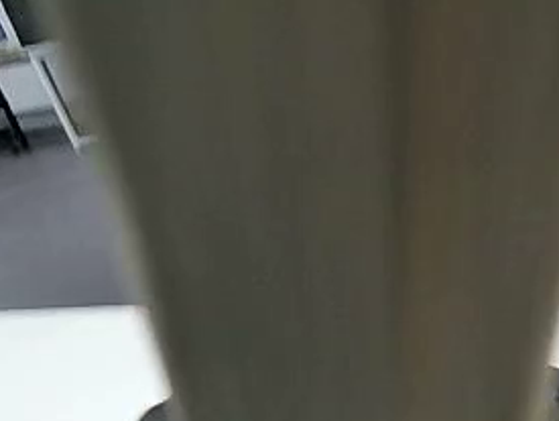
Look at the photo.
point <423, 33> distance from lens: 43 mm
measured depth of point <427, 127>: 45 mm
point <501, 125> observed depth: 45 mm
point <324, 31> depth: 44 mm
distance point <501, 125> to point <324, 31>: 14 mm
